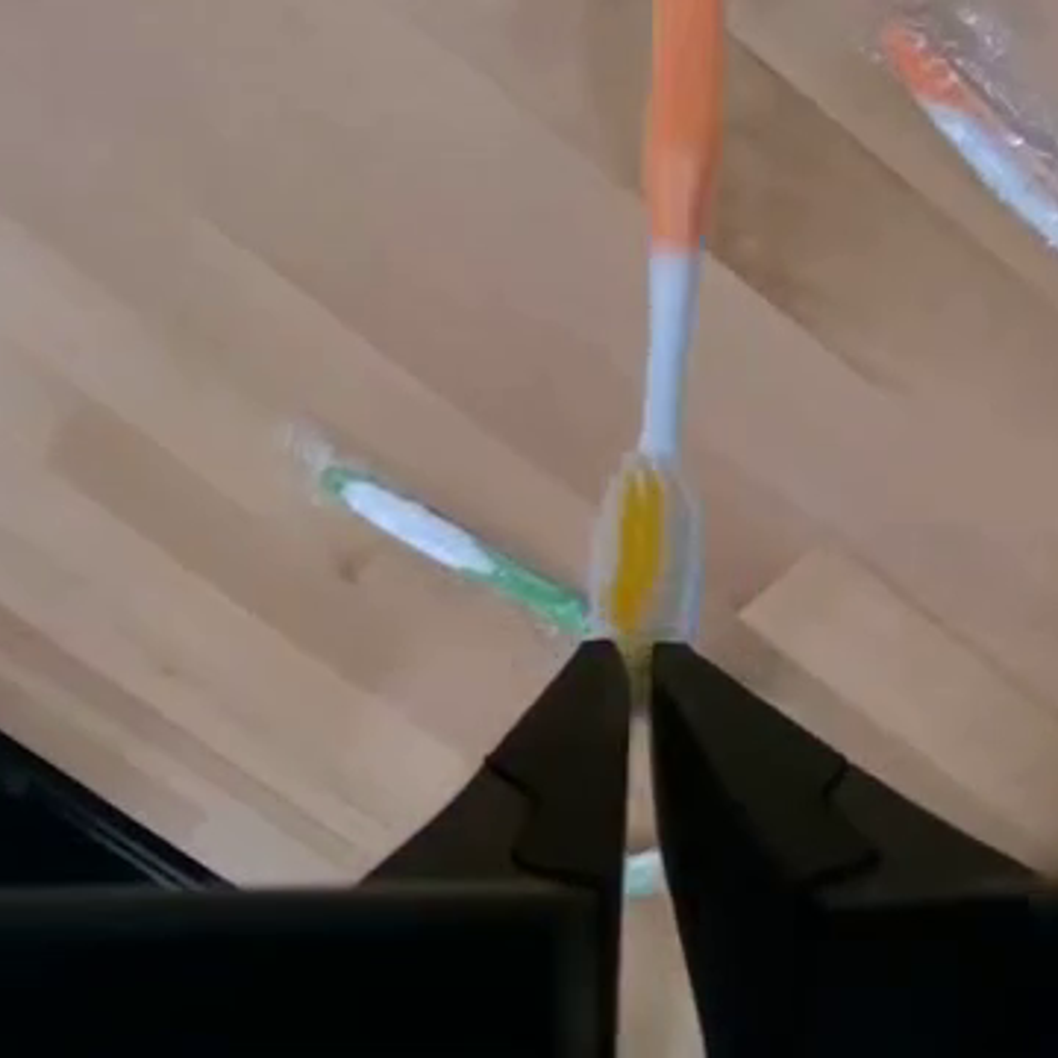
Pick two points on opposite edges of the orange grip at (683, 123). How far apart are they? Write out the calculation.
True size ≈ 2.0 cm
Opposite edges: (646, 121), (719, 126)
Size in the image = √((719 − 646)² + (126 − 121)²) = 73 px
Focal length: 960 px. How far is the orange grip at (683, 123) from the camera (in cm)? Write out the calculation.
Depth = focal length × true size / size in the image = 960 × 2.0 / 73 = 26.3 cm
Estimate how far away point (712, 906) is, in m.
0.081
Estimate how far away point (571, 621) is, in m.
0.353
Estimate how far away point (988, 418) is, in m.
0.277
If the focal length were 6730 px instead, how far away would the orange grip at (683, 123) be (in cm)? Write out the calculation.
Depth = focal length × true size / size in the image = 6730 × 2.0 / 73 = 184.4 cm
